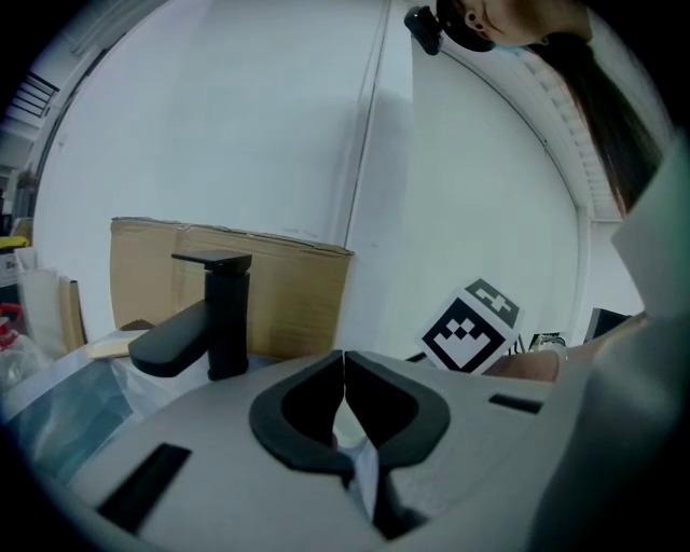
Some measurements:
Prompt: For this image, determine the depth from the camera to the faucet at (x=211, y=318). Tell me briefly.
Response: 13.4 centimetres or so.

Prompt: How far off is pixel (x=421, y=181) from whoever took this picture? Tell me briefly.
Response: Around 52.1 centimetres.

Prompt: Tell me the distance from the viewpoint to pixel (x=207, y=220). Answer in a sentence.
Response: I'd say 25.2 centimetres.

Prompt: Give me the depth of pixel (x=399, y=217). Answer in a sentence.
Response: I'd estimate 29.3 centimetres.

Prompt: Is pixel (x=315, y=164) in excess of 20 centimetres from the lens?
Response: Yes.

